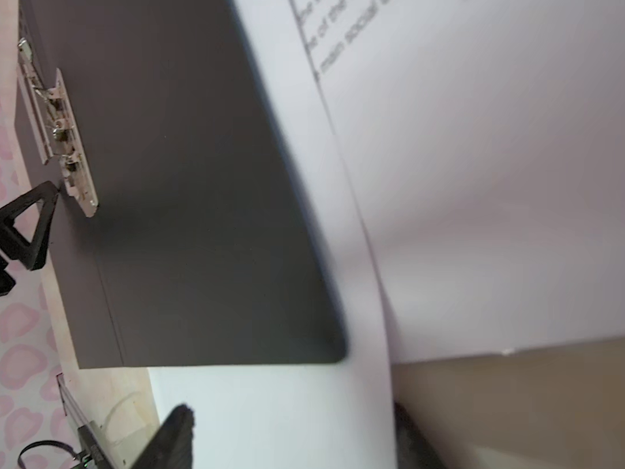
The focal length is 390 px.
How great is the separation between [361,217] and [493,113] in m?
0.04

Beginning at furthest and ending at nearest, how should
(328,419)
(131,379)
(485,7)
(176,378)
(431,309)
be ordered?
1. (131,379)
2. (176,378)
3. (328,419)
4. (431,309)
5. (485,7)

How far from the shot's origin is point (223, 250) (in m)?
0.13

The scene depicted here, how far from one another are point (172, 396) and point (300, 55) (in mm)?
197

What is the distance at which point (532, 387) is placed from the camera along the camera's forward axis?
7.3cm

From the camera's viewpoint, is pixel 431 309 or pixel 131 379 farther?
pixel 131 379

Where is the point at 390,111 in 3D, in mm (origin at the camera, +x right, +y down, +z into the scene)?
(15, -23, 77)

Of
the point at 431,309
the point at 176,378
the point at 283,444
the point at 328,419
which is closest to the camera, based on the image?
the point at 431,309

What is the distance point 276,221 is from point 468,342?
2.18 inches

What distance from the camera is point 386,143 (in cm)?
8.0

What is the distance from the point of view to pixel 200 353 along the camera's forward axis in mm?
170

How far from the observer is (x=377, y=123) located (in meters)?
0.08

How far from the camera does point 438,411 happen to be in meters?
0.09

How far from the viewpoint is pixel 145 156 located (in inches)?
6.53

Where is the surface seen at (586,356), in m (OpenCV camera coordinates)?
(0.042, 0.018, 0.065)

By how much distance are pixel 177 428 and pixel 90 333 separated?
33.7 centimetres

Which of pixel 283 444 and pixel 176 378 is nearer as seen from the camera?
pixel 283 444

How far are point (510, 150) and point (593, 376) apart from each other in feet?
0.12

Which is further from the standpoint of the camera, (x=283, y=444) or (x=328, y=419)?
(x=283, y=444)

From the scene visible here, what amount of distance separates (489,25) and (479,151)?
0.02 meters

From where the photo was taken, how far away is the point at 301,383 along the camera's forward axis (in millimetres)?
124

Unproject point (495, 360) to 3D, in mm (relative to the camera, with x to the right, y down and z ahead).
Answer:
(34, 22, 76)

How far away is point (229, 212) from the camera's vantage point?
12.4cm
